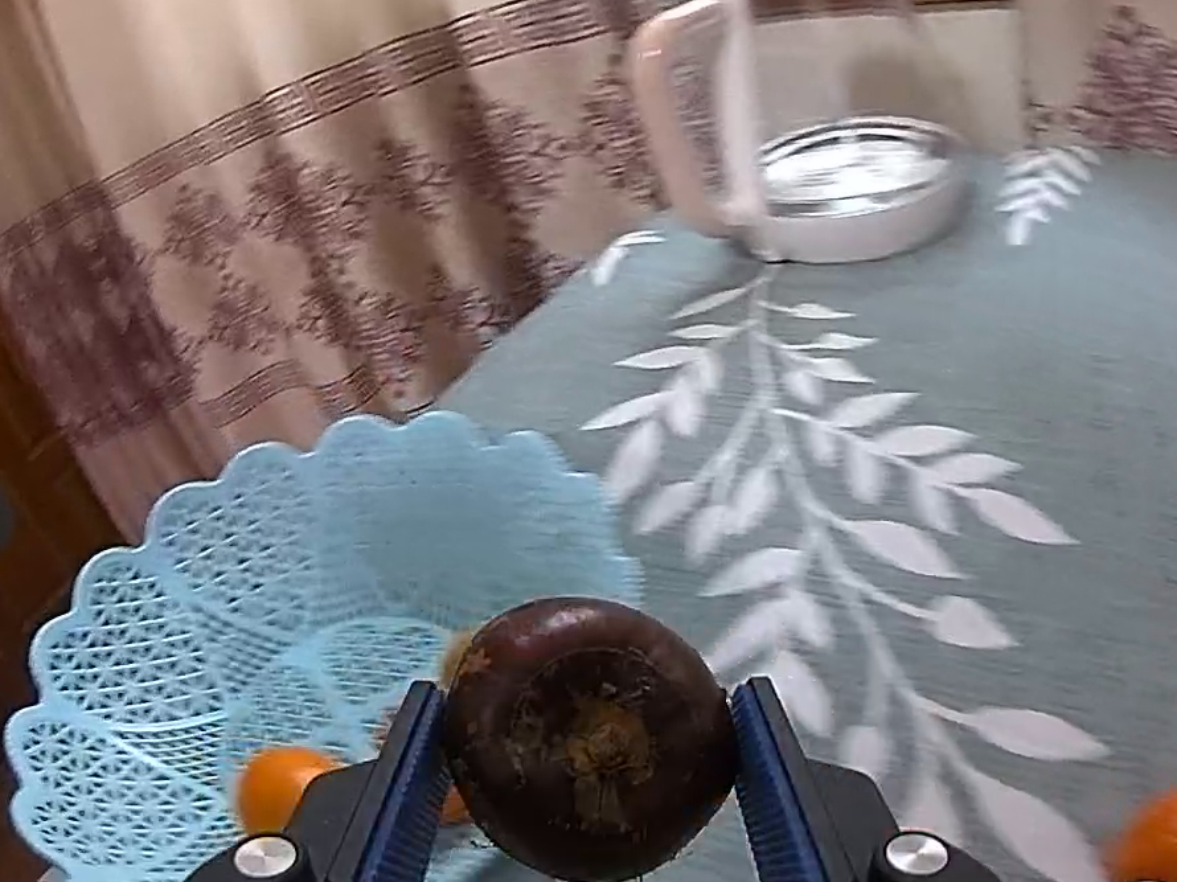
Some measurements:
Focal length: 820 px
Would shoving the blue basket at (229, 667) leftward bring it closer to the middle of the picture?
No

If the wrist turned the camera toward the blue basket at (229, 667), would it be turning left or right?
Left

